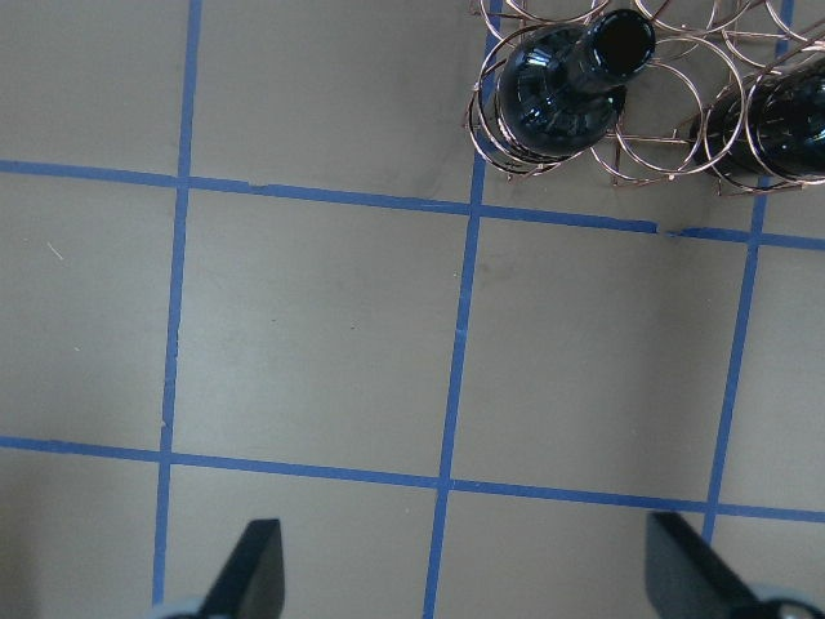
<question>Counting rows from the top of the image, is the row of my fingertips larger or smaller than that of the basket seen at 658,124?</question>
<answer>larger</answer>
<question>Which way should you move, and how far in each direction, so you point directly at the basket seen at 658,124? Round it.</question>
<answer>19 centimetres right, 18 centimetres up</answer>
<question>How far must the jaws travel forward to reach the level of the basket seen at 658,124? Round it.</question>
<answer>35 centimetres</answer>
